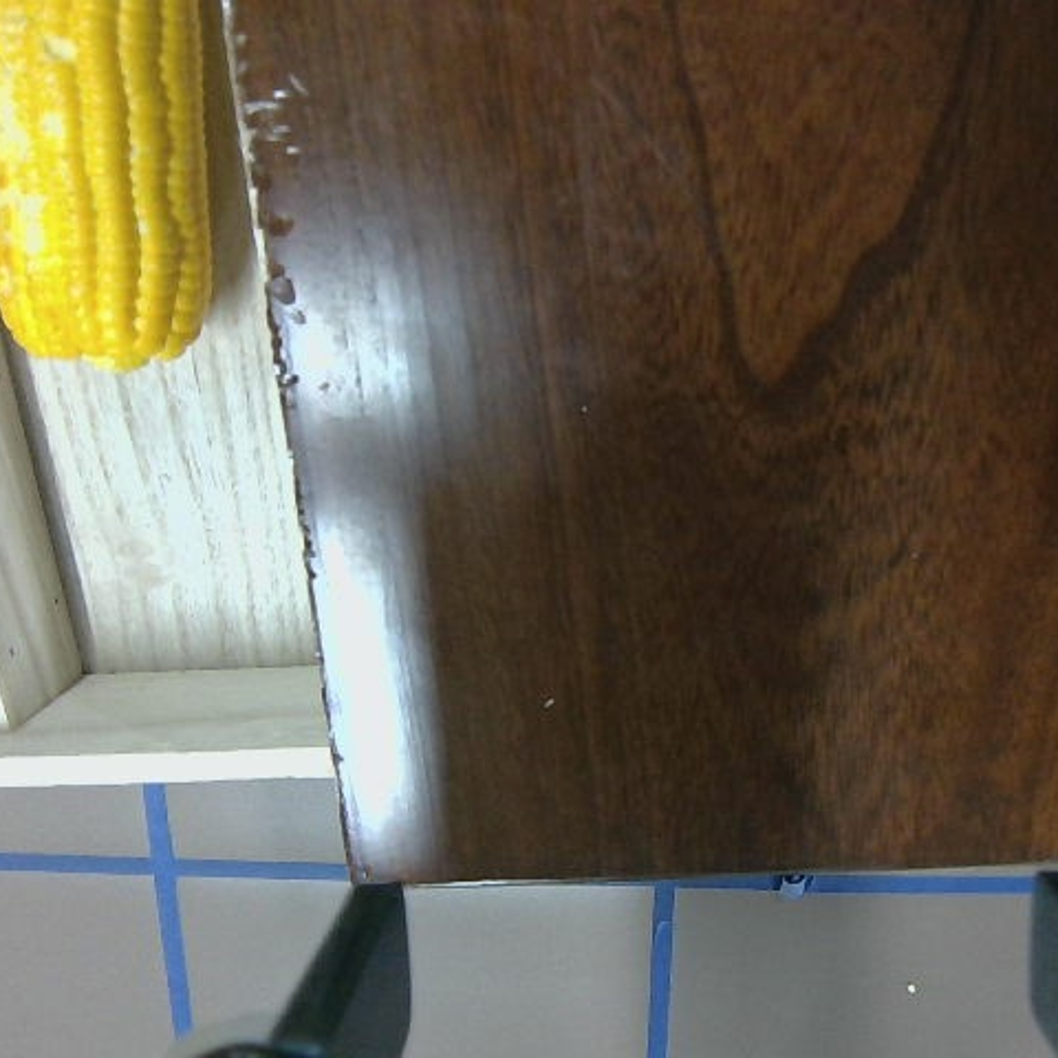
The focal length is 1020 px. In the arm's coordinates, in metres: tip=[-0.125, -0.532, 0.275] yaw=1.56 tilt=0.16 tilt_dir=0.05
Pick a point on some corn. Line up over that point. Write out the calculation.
Corn: at (89, 93)
Where the gripper would land: (683, 691)
Error right in the image ≈ -0.132 m
Error up in the image ≈ 0.136 m
Image right, in the arm's axes = (cos(yaw), sin(yaw)) = (cos(1.56), sin(1.56)) = (0.011, 1.000)
Image up, in the arm's axes = (-sin(yaw), cos(yaw)) = (-1.000, 0.011)
Move = error right × image right + error up × image up = -0.132 × (0.011, 1.000) + 0.136 × (-1.000, 0.011) = (-0.137, -0.131) m
Goal = tip + move = (-0.125, -0.532) + (-0.137, -0.131) = (-0.262, -0.663) m
Length of the move = √((-0.137)² + (-0.131)²) = 0.190 m
Lined up before the move (within 0.02 m)? 0.190 ≥ 0.02, so no
